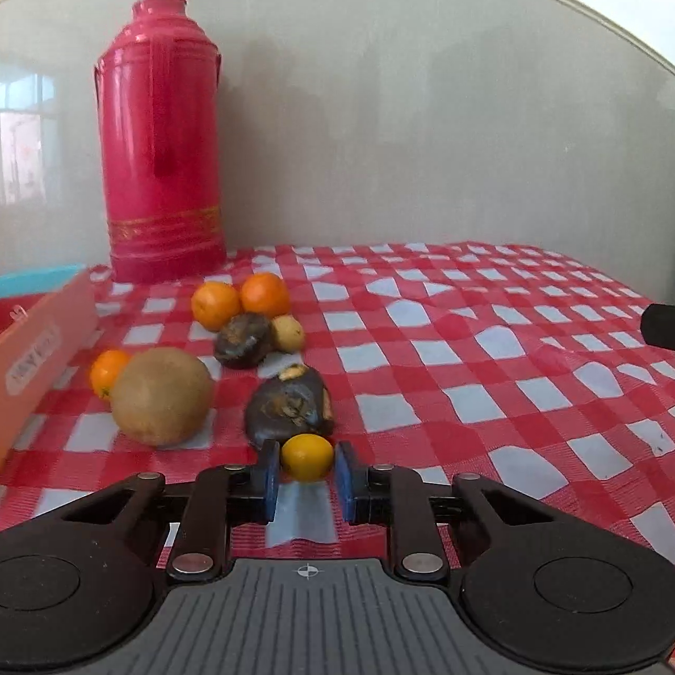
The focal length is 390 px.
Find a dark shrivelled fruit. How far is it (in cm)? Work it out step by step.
Location: (290, 408)
Edges: (244, 411), (329, 398)
Span in pixels = √((329 − 244)² + (411 − 398)²) = 86 px
Physical span ≈ 3.8 cm
Distance = focal length × physical span ÷ span in pixels = 390 × 3.8 ÷ 86 = 17.2 cm
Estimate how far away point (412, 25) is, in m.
0.390
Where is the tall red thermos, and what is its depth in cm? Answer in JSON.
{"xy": [159, 146], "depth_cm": 30.6}
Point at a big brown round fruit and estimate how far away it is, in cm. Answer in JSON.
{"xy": [162, 396], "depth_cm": 15.8}
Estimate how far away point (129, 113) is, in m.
0.298
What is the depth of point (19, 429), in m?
0.170
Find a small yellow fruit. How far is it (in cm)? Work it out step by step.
Location: (289, 334)
Edges: (285, 315), (293, 352)
Span in pixels = √((293 − 285)² + (352 − 315)²) = 38 px
Physical span ≈ 2.4 cm
Distance = focal length × physical span ÷ span in pixels = 390 × 2.4 ÷ 38 = 24.6 cm
